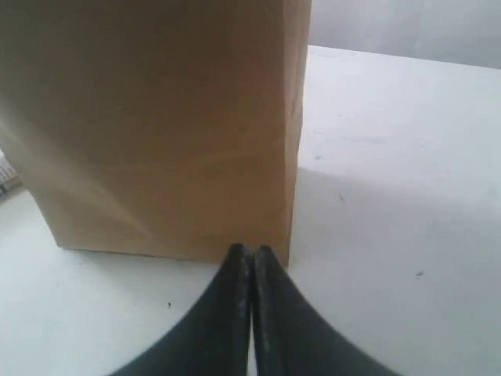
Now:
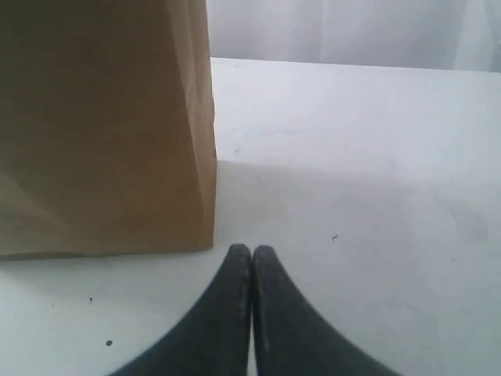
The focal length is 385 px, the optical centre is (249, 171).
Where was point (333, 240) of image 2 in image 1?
[417, 276]
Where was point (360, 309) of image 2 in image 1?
[442, 365]
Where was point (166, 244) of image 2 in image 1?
hidden
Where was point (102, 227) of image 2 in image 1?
[184, 241]
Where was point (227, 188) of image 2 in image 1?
[305, 201]
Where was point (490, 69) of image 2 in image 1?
out of view
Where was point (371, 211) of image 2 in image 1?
[463, 250]
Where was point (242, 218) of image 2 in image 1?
[319, 238]
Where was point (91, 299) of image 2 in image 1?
[168, 305]
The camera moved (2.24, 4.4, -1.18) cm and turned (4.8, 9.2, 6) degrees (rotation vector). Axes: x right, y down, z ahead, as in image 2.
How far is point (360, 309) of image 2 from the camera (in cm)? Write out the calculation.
Same point in image 1: (442, 365)
Lens distortion: small
Corrected for the turn = (442, 365) rotated by (-4.8, -9.2, -6) degrees = (396, 374)
Parallax in y = 374 − 309 = 65 px
Pixels from centre = 374 − 171 = 203 px
Depth = (focal length × move down − pixels from centre × move ahead) / parallax = (385 × 4.4 − 203 × (-1.18)) / 65 = (1694 − (-239.54)) / 65 = 1933.54 / 65 = 29.7 cm
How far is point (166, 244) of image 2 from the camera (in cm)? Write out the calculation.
Same point in image 1: hidden, so can't triangulate
Depth ≈ 32.4 cm
